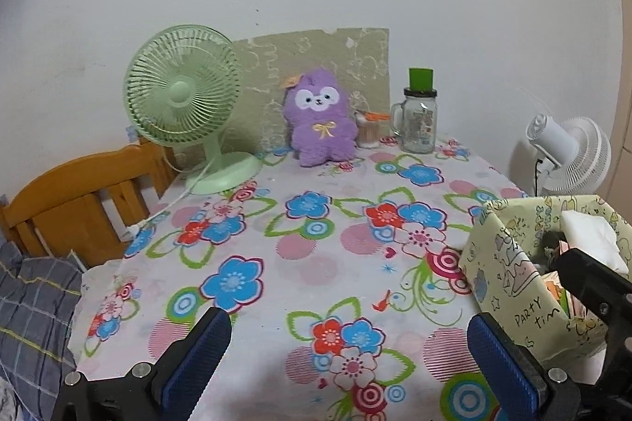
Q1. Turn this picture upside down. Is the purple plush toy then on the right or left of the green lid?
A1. Right

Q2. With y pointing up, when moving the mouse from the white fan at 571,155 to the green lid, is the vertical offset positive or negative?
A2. Positive

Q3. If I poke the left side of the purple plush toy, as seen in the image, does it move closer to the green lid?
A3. Yes

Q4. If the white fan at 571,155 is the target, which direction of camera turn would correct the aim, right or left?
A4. Right

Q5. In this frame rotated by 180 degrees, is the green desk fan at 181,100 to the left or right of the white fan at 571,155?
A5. Right

